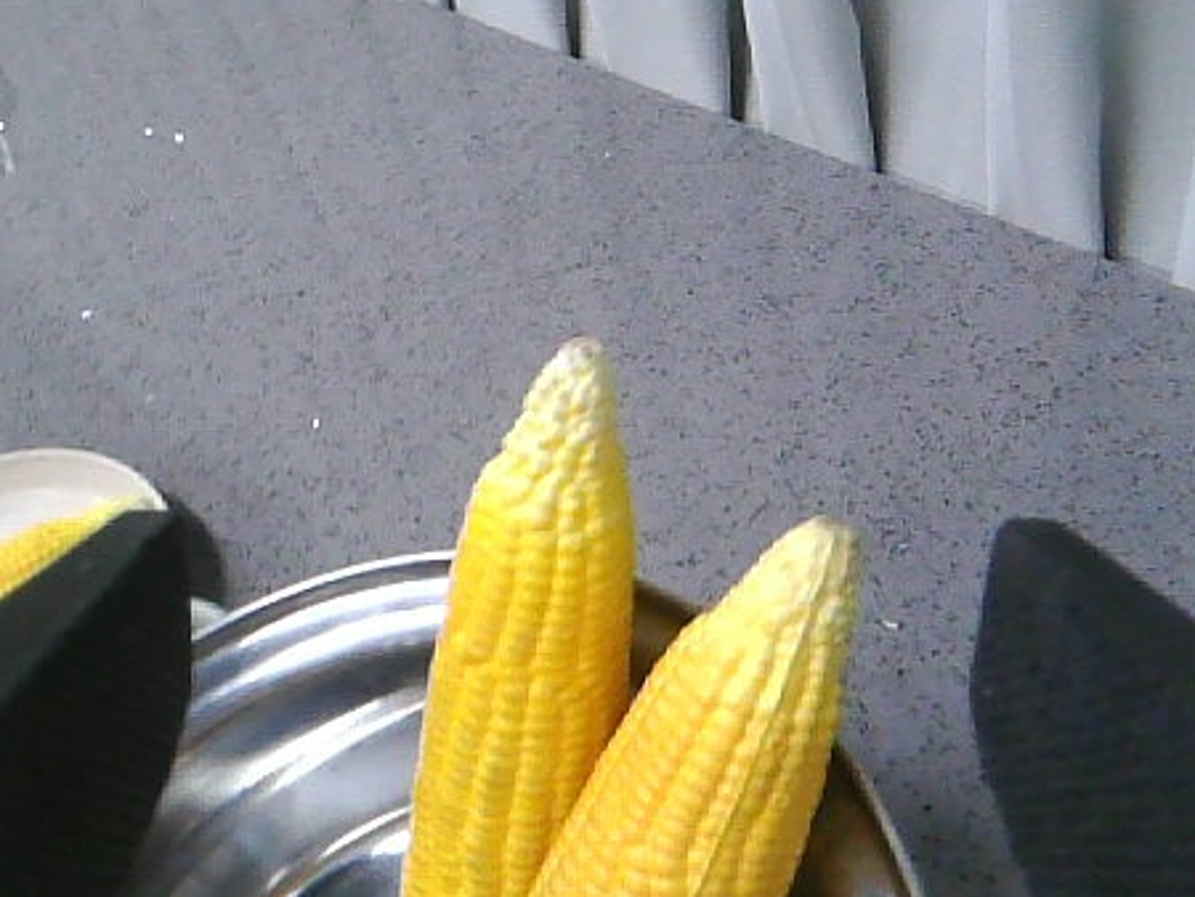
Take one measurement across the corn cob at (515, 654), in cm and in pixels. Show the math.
Real size ≈ 4.1 cm
Edge pixels: (440, 643), (624, 670)
Apparent size = √((624 - 440)² + (670 - 643)²) = 186 px
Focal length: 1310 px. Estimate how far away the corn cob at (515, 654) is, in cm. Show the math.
Distance = focal length · real size / apparent size = 1310 · 4.1 / 186 = 28.9 cm
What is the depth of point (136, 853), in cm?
9.9
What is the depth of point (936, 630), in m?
0.448
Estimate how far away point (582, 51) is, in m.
0.779
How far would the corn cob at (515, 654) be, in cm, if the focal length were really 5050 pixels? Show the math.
Distance = focal length · real size / apparent size = 5050 · 4.1 / 186 = 111.3 cm
